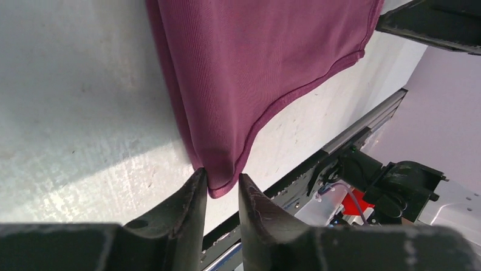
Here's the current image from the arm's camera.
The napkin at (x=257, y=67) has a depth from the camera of 16.9 cm.
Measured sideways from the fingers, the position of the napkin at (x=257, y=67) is 2.3 cm right.
